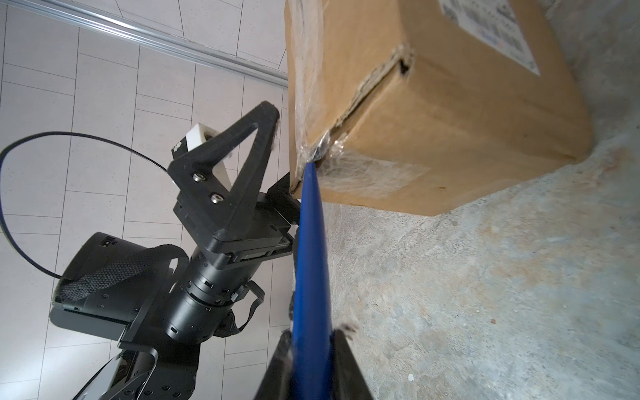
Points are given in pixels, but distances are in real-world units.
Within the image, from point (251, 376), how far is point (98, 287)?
0.619 metres

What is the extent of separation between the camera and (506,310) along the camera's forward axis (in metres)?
0.174

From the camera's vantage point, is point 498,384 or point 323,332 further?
point 498,384

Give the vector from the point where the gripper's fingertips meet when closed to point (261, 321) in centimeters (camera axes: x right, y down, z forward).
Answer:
(-13.7, 24.3, 57.9)

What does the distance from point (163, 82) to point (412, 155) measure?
72.8cm

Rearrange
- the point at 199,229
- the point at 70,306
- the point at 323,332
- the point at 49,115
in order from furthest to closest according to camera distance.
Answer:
the point at 49,115
the point at 70,306
the point at 199,229
the point at 323,332

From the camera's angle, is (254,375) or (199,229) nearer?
(199,229)

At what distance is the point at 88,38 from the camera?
1.786 feet

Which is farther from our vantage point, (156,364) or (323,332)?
(156,364)

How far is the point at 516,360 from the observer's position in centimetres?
16.6

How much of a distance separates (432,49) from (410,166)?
0.058 m

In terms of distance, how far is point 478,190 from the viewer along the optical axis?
0.176 metres

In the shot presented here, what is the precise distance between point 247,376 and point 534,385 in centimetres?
67.8

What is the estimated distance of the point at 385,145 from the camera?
0.340 ft

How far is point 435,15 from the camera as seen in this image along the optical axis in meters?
0.084

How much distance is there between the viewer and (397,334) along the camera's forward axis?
0.896 feet

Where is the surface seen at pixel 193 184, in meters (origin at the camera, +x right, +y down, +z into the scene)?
(-0.073, -0.019, 0.143)

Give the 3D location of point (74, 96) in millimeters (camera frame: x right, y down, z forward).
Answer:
(-558, -272, 538)

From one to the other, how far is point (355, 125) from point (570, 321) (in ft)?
0.606

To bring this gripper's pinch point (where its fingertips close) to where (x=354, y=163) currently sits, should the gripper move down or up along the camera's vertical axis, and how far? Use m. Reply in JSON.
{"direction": "up", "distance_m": 0.077}

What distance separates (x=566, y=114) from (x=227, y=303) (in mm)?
263

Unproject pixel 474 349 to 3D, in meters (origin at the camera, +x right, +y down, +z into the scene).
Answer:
(0.144, 0.107, 0.194)

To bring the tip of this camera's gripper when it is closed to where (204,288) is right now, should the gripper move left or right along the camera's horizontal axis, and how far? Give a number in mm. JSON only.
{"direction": "left", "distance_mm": 86}

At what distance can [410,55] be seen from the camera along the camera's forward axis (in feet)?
0.235

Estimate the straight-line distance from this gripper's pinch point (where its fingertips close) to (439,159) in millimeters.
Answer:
108

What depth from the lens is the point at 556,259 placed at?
151mm

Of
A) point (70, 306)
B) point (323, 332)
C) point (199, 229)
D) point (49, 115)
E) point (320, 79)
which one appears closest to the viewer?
point (323, 332)
